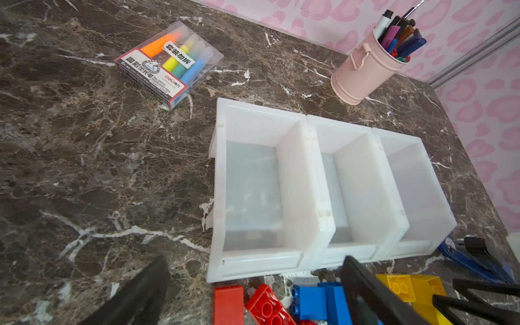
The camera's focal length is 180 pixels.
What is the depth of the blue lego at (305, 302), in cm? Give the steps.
Physical size ≈ 4.2 cm
Edges: (293, 302), (326, 302)
Size in the image = 326 − 293 = 33 px
Depth = focal length × physical size ÷ size in the image = 180 × 4.2 ÷ 33 = 22.9 cm
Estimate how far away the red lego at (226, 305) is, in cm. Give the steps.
Physical size ≈ 3.2 cm
Edges: (214, 305), (243, 305)
Size in the image = 243 − 214 = 29 px
Depth = focal length × physical size ÷ size in the image = 180 × 3.2 ÷ 29 = 19.9 cm
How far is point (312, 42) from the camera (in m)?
0.502
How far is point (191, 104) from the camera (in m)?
0.287
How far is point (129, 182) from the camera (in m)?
0.220
